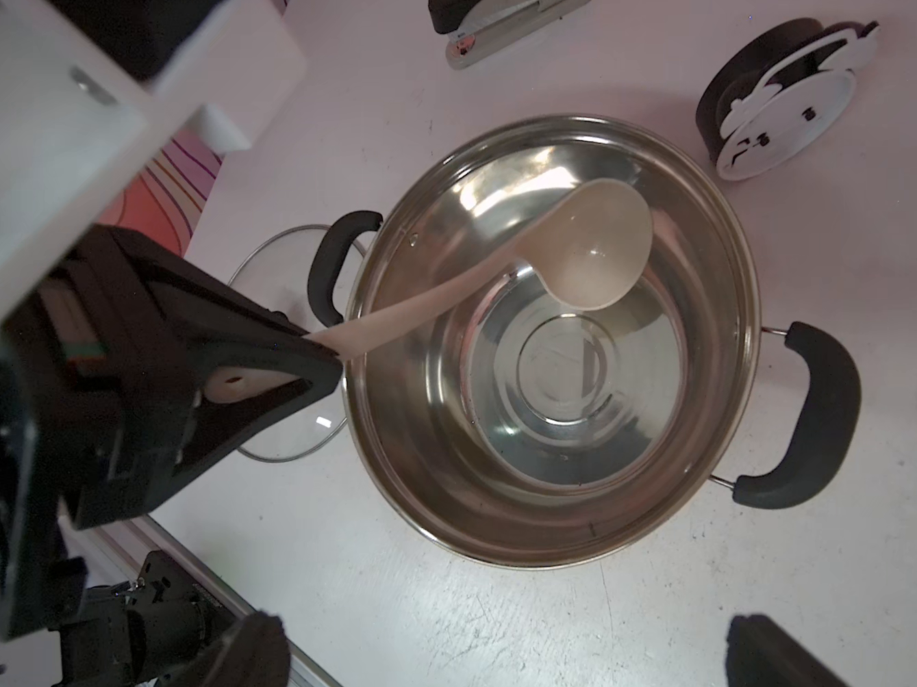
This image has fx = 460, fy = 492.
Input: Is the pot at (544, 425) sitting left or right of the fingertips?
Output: Right.
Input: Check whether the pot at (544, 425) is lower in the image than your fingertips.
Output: No.
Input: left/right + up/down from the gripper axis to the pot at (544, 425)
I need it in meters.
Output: 0.02 m right, 0.12 m down.
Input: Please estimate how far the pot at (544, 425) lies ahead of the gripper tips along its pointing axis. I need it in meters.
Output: 0.27 m.
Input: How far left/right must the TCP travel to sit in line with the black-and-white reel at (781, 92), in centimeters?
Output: 16 cm right.
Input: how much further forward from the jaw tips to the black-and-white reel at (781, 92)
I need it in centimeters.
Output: 26 cm.
